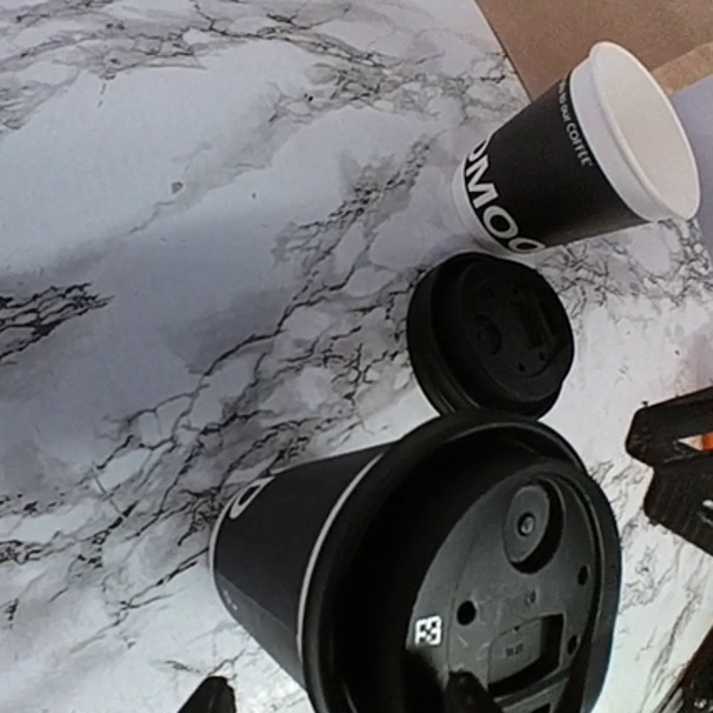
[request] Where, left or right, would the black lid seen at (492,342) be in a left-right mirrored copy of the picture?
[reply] left
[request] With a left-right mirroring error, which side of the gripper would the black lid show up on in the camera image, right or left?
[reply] left
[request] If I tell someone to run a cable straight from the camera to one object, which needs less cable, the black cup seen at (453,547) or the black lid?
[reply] the black cup
